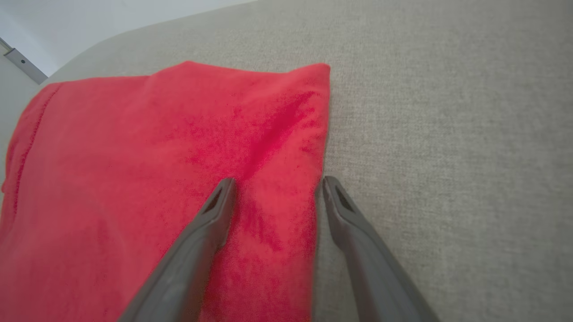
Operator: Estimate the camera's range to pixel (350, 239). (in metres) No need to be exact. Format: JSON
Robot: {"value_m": 0.08}
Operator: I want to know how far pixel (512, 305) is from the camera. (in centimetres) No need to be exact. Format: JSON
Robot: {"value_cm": 7}
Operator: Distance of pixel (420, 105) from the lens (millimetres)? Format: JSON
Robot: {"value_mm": 117}
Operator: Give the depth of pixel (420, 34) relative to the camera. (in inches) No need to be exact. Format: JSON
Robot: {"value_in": 6}
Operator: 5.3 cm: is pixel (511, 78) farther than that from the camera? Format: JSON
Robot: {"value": true}
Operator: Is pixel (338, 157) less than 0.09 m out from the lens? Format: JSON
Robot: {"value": false}
